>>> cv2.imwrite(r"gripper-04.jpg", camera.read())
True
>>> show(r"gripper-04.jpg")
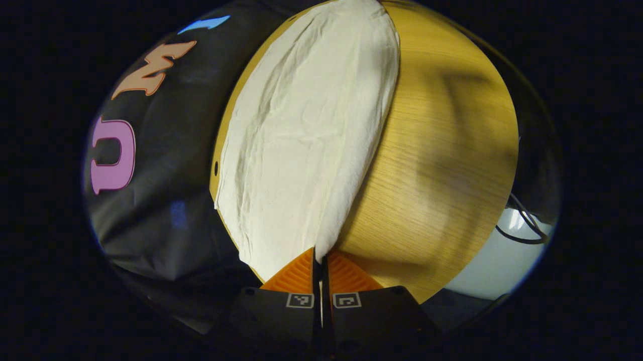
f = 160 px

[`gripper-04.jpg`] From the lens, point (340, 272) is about 90 millimetres away.
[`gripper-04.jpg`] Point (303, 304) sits 52 millimetres from the camera.
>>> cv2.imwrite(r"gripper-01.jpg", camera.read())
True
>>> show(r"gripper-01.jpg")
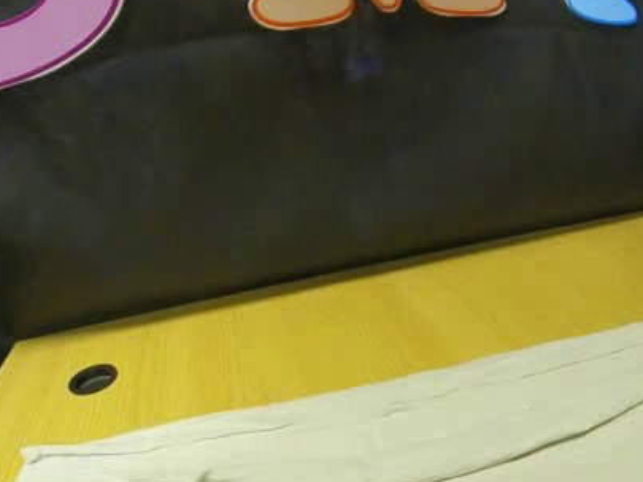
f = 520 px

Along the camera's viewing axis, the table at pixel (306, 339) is 494 millimetres out.
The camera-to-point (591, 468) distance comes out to 277 millimetres.
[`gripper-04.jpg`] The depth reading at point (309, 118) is 135 millimetres.
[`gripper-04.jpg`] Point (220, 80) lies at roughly 414 millimetres from the camera.
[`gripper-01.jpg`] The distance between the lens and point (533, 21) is 586 millimetres.
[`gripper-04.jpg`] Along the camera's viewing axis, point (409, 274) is 79 millimetres out.
